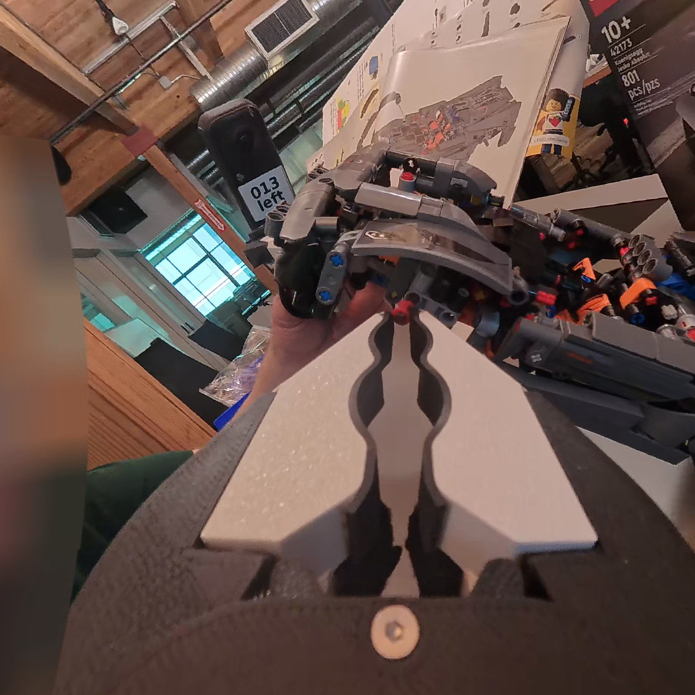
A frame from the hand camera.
Less than 20 cm between the lens and the spot at (268, 156)?

nope

camera to the spot at (603, 369) distance pls
I need it in cm. Leave out the unit.

13.7

Is the spot at (208, 62) out past 240 cm from the camera?

yep

Camera distance of the spot at (679, 196), in cm? Leave out the unit.

34.5

Depth estimate for the spot at (237, 90), please. I need it in cm. Leave out the unit.

454.6

what depth is the spot at (114, 443) at
I need it in cm. Leave out the unit.

86.8

Estimate depth: the spot at (681, 246). I need it in cm. Leave out the unit.

15.8

